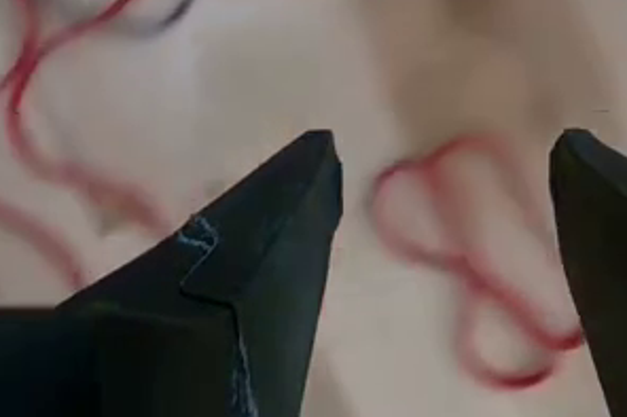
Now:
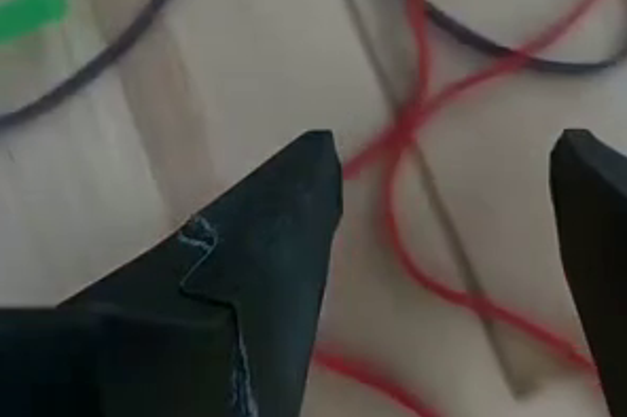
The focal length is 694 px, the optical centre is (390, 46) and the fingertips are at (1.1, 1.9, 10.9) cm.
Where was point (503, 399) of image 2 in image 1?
[94, 233]
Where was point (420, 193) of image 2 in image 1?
[38, 108]
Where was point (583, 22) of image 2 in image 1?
out of view
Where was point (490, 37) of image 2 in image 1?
[81, 0]
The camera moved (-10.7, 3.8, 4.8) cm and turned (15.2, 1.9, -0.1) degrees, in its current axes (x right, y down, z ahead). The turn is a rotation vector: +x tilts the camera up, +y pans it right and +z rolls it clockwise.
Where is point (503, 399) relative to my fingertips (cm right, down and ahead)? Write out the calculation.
In image 1: (94, 233)
Lens distortion: small
Corrected for the turn = (94, 233) rotated by (-15.2, -1.9, 0.1) degrees = (28, 456)
Shift in x = 28 − 503 = -475 px
Pixels from centre = 28 − 390 = -362 px
Depth = (focal length × move right − pixels from centre × move ahead) / shift = (694 × (-10.7) − (-362) × 4.8) / (-475) = (-7425.8 − (-1737.6)) / (-475) = -5688.2 / (-475) = 12.0 cm
Right of the camera = (x − centre x) × depth / focal length = (503 − 390) × 12.0 / 694 = 2.0 cm
Down from the camera = (y − centre y) × depth / focal length = (399 − 46) × 12.0 / 694 = 6.1 cm
Offset = (right, down, depth) − fingertips = (2.0, 6.1, 12.0) − (1.1, 1.9, 10.9) = (0.9, 4.2, 1.1) cm
Would the fingertips close on that exact spot? no
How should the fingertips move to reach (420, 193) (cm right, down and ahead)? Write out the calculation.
In image 1: (38, 108)
Lens distortion: small
Corrected for the turn = (38, 108) rotated by (-15.2, -1.9, 0.1) degrees = (-15, 305)
Shift in x = -15 − 420 = -435 px
Pixels from centre = -15 − 390 = -405 px
Depth = (focal length × move right − pixels from centre × move ahead) / shift = (694 × (-10.7) − (-405) × 4.8) / (-435) = (-7425.8 − (-1944)) / (-435) = -5481.8 / (-435) = 12.6 cm
Right of the camera = (x − centre x) × depth / focal length = (420 − 390) × 12.6 / 694 = 0.5 cm
Down from the camera = (y − centre y) × depth / focal length = (193 − 46) × 12.6 / 694 = 2.7 cm
Offset = (right, down, depth) − fingertips = (0.5, 2.7, 12.6) − (1.1, 1.9, 10.9) = (-0.6, 0.8, 1.7) cm
Would the fingertips close on that exact spot? maybe
